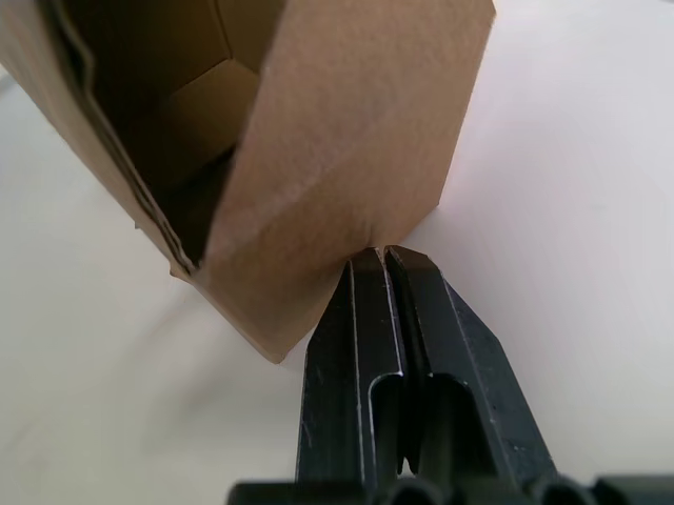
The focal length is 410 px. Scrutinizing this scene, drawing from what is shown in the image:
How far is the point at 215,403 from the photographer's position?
99 mm

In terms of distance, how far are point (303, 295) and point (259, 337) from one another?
0.013m

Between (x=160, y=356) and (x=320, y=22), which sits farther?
(x=160, y=356)

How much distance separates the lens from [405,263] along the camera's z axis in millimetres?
79

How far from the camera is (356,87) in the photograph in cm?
6.2

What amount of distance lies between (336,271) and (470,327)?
3.5cm

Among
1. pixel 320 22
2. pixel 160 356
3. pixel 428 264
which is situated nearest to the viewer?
pixel 320 22

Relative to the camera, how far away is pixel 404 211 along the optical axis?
107 mm

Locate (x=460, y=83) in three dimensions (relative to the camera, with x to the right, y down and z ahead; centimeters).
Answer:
(2.5, -3.3, 8.1)

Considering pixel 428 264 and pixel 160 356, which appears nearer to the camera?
pixel 428 264

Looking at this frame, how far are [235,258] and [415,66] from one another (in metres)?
0.043

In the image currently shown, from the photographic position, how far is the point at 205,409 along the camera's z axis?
9.9cm

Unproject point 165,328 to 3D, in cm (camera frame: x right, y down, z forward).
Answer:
(-4.7, 2.3, 11.4)

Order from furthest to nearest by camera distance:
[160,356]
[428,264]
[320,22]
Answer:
[160,356] > [428,264] > [320,22]

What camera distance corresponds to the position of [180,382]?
0.105 meters

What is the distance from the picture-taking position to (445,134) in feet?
0.307

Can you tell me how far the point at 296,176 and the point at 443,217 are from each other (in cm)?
7.1

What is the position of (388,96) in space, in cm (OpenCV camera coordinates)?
(0.9, -2.5, 6.7)

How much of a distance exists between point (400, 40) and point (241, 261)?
0.042 m

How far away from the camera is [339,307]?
68 mm

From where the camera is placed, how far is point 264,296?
7.6 cm

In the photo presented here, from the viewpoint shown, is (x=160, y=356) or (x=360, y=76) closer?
(x=360, y=76)
